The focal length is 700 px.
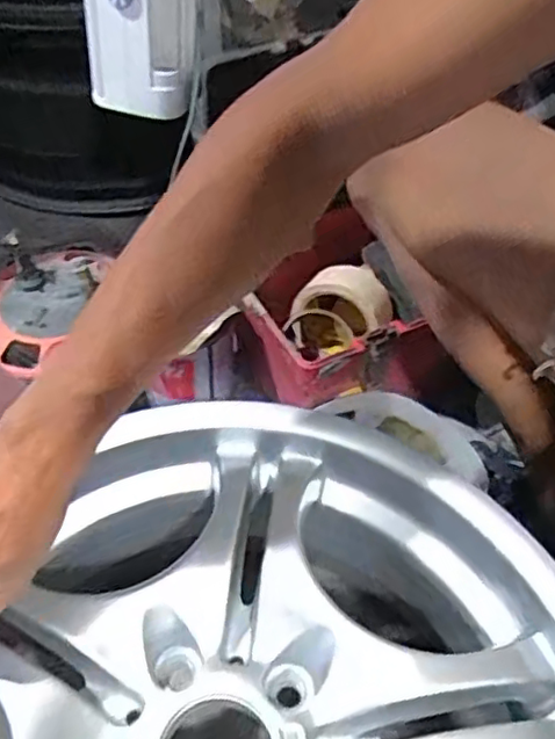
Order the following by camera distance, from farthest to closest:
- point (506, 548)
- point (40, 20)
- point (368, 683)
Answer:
point (40, 20) > point (506, 548) > point (368, 683)

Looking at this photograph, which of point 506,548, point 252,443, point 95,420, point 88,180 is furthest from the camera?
point 88,180

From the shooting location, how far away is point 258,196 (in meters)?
0.36

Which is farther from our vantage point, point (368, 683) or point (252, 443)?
point (252, 443)

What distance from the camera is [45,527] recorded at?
398 millimetres

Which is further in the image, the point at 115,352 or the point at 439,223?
the point at 439,223

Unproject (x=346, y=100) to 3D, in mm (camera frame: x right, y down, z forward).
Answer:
(33, -129, 331)

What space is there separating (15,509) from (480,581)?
32.2cm

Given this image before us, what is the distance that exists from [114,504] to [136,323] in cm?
21.6

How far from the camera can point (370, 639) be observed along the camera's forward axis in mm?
441

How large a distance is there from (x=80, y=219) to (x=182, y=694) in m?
0.73

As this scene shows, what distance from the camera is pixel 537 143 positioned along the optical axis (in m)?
0.49

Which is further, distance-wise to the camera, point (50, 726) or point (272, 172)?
point (50, 726)

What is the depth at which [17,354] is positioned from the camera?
28.98 inches

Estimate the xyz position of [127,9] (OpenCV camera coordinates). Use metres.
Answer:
(-0.128, -0.307, 0.575)

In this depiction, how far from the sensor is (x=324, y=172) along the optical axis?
36.9 centimetres

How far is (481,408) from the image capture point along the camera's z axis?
0.83 meters

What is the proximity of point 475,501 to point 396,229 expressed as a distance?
0.653ft

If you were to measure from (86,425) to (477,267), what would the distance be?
30.0 centimetres

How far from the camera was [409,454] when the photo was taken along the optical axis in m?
0.53

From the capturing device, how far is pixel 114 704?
0.45 meters

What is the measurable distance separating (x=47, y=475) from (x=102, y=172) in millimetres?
676

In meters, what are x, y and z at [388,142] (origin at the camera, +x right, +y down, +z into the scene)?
(0.055, -0.114, 0.348)
